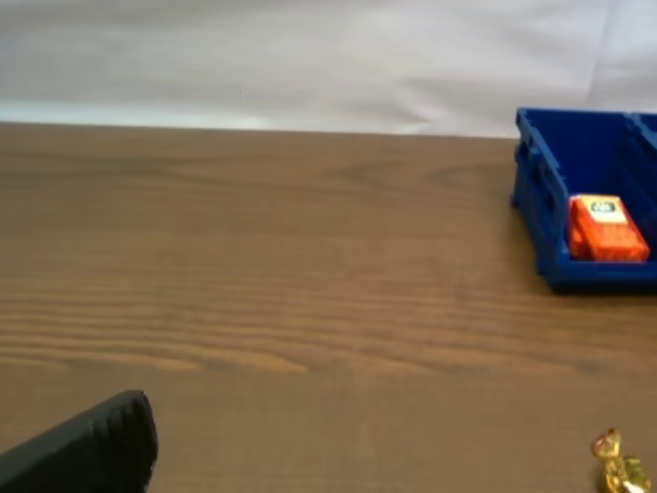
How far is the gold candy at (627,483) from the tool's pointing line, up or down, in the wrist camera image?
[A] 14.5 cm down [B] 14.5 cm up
[A]

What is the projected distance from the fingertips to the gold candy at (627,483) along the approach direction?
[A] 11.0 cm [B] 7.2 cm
[A]

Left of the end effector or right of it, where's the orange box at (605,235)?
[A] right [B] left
[A]

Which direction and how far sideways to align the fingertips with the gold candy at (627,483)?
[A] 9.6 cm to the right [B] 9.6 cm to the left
[A]

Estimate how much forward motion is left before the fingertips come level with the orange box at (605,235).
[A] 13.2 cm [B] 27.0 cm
[B]

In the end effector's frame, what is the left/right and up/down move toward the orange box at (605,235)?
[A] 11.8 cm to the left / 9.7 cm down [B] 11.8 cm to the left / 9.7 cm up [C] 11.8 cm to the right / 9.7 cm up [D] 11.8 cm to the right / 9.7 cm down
[D]

